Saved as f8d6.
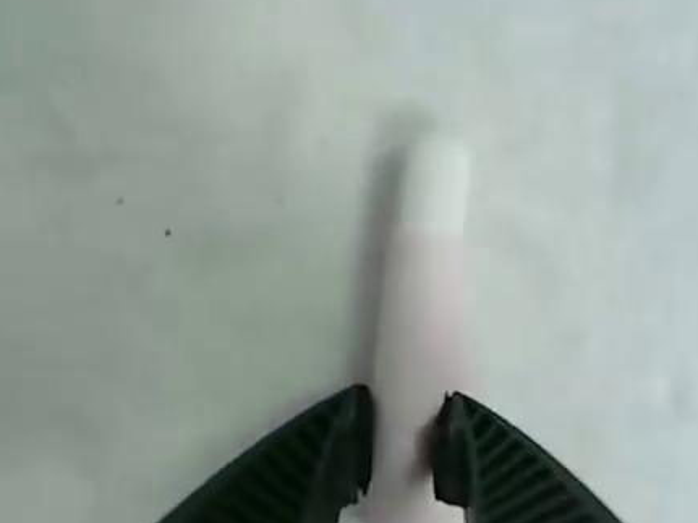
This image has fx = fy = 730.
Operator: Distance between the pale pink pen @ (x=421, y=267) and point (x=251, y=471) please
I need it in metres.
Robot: About 0.041m.
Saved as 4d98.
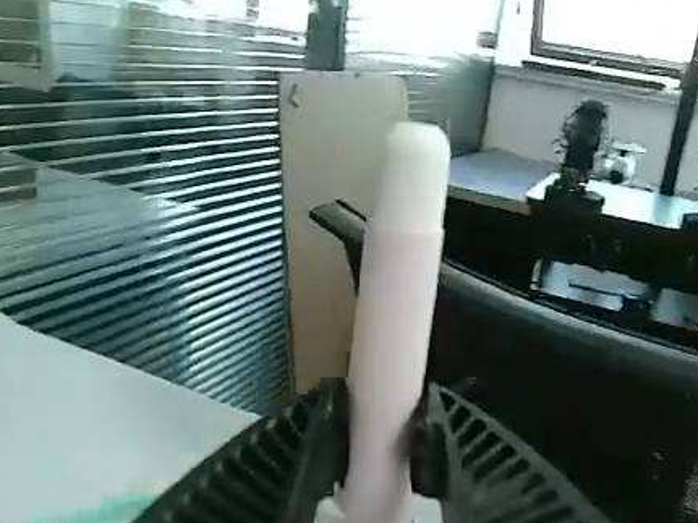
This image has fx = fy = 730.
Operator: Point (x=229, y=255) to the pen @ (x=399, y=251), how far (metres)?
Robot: About 1.105m.
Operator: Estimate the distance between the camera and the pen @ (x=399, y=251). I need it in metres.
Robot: About 0.121m.
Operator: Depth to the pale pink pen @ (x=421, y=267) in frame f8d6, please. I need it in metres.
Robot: About 0.119m.
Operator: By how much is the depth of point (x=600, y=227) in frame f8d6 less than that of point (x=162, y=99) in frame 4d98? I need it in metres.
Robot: 0.942m.
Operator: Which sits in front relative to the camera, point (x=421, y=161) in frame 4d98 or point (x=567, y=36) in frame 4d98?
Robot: Point (x=421, y=161) in frame 4d98.
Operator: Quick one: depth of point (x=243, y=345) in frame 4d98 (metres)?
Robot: About 1.277m.
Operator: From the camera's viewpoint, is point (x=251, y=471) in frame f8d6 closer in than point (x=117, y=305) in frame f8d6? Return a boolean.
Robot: True
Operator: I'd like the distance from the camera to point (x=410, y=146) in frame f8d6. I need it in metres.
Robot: About 0.117m.
